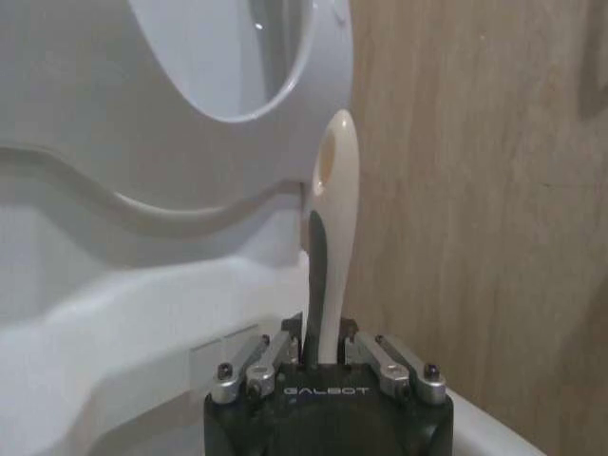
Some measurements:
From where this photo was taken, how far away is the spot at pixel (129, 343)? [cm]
23.2 cm.
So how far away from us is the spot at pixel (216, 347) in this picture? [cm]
28.0 cm.
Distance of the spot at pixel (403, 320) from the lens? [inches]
26.8 in.
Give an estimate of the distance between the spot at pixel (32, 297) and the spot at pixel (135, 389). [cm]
8.0 cm.
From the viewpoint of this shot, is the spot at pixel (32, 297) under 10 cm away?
No.
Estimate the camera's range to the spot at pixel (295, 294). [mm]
375 mm.
